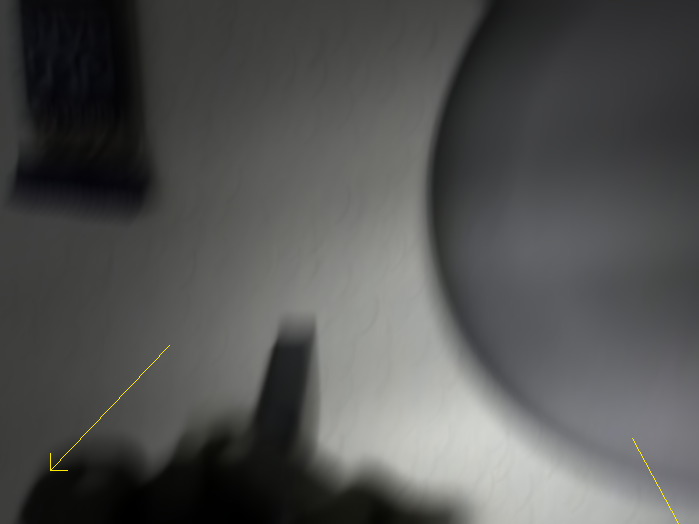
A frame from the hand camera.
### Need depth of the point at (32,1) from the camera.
27.1 cm

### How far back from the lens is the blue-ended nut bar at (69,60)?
27.6 cm

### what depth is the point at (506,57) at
27.7 cm

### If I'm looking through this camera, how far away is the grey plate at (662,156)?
28.6 cm

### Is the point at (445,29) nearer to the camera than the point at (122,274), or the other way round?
The point at (445,29)

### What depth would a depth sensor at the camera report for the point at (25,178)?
29.5 cm

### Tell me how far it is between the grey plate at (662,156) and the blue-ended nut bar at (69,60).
20.8 cm

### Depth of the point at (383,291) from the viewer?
31.8 cm

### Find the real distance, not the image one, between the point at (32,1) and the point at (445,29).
13.6 cm

